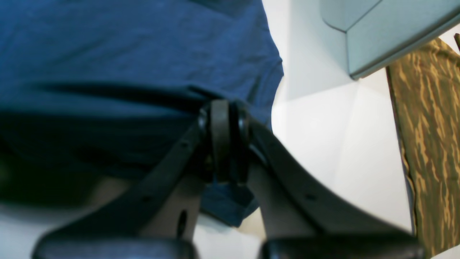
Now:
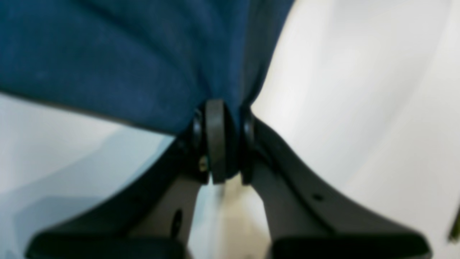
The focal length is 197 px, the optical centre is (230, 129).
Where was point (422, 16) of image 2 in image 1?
[336, 130]
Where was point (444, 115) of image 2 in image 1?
[371, 177]
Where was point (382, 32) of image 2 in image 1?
[319, 142]
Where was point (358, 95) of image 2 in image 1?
[317, 176]
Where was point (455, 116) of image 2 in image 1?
[379, 176]
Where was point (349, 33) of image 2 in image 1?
[303, 147]
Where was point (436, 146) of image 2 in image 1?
[376, 197]
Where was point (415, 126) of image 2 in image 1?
[356, 187]
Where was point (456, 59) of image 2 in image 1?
[364, 145]
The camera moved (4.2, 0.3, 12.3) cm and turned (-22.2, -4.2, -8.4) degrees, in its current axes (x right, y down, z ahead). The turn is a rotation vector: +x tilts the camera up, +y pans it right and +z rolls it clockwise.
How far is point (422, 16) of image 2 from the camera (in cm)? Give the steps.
Match in image 1: (336, 130)
Lens distortion: small
Without the rotation = (336, 130) rotated by (22.2, 4.2, 8.4) degrees = (367, 67)
Shift in x = 367 - 422 = -55 px
Pixels from centre = 367 - 230 = 137 px
Depth = (focal length × move right - pixels from centre × move ahead) / shift = (197 × 4.2 - 137 × 12.3) / (-55) = (827.4 - 1685.1) / (-55) = -857.7 / (-55) = 15.6 cm
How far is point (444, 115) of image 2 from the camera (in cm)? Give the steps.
Match in image 1: (371, 177)
Lens distortion: small
Without the rotation = (371, 177) rotated by (22.2, 4.2, 8.4) degrees = (385, 122)
Shift in x = 385 - 444 = -59 px
Pixels from centre = 385 - 230 = 155 px
Depth = (focal length × move right - pixels from centre × move ahead) / shift = (197 × 4.2 - 155 × 12.3) / (-59) = (827.4 - 1906.5) / (-59) = -1079.1 / (-59) = 18.3 cm
